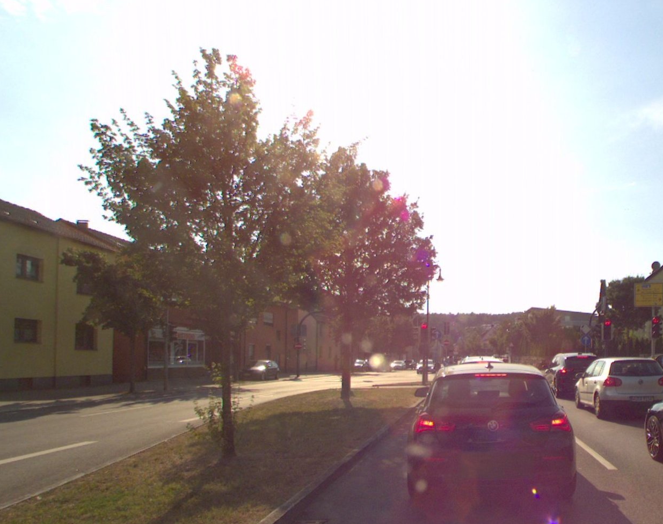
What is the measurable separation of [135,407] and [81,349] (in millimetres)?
12718

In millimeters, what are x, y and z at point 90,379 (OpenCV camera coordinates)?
(-11721, 6158, 29863)

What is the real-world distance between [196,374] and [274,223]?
3550cm

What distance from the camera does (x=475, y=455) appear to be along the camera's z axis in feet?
15.2

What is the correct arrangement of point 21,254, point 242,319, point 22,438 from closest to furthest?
1. point 22,438
2. point 21,254
3. point 242,319

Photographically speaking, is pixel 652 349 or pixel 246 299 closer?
pixel 246 299

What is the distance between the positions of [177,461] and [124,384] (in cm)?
2599

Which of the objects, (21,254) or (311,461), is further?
(21,254)

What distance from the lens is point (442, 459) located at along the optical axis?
182 inches

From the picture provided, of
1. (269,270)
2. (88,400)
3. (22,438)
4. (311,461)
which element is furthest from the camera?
(88,400)

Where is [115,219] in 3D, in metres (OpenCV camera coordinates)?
(-2.21, -0.38, 6.61)

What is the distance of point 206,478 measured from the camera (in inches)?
247

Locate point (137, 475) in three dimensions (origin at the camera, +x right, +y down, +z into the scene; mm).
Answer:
(-2200, 2518, 6583)

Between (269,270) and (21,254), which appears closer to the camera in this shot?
(269,270)

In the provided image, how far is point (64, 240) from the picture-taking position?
95.7 ft

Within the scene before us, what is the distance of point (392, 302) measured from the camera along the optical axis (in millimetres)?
16275

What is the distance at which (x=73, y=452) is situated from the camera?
379 inches

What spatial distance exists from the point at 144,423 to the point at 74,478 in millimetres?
7155

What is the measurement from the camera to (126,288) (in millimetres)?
23906

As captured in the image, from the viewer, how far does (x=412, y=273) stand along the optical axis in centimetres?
1722

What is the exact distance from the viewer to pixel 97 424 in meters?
14.0

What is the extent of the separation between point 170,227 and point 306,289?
8.76 metres

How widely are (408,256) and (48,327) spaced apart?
61.6 ft
